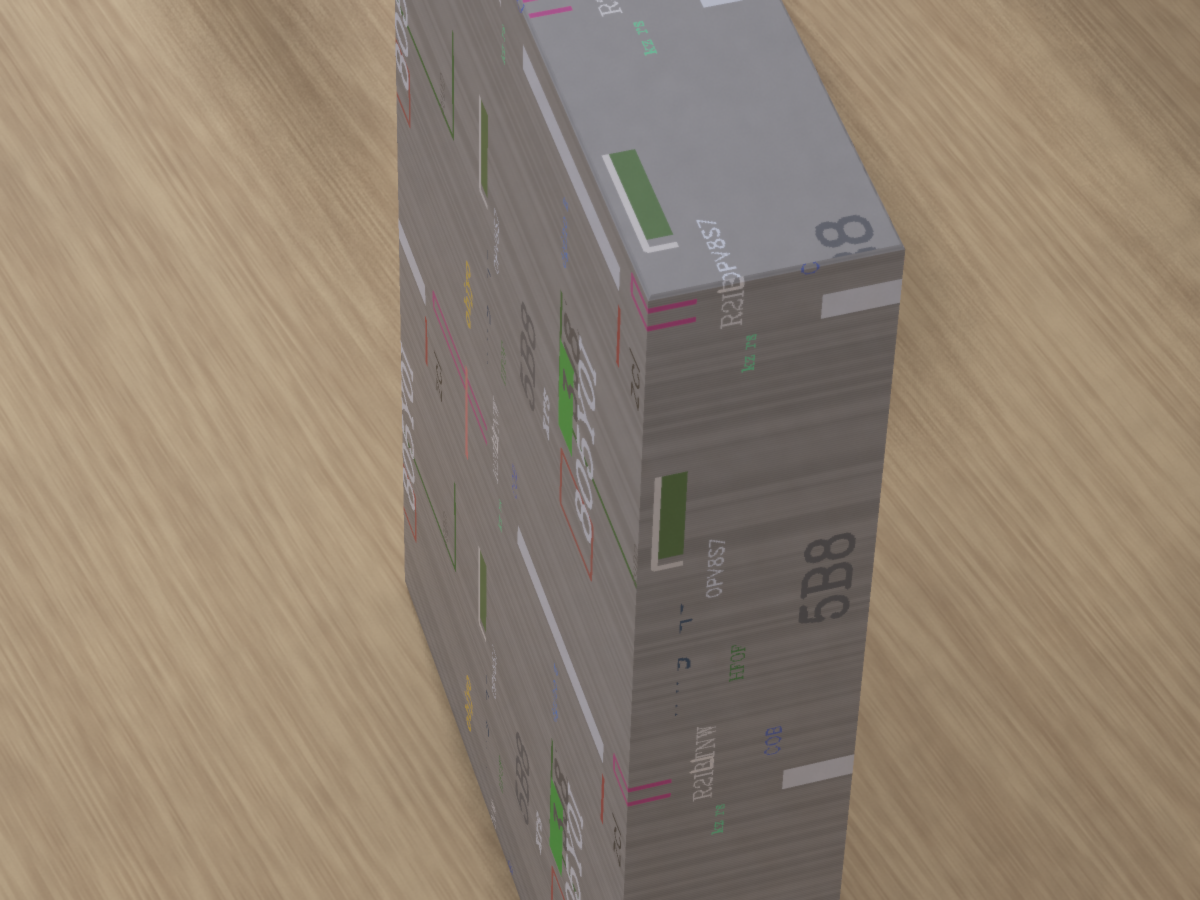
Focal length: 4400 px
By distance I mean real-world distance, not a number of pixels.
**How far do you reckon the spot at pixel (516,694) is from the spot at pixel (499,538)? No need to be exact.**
4cm

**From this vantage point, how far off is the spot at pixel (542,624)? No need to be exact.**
It's about 105cm away.

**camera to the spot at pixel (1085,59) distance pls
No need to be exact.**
It's 138cm away.

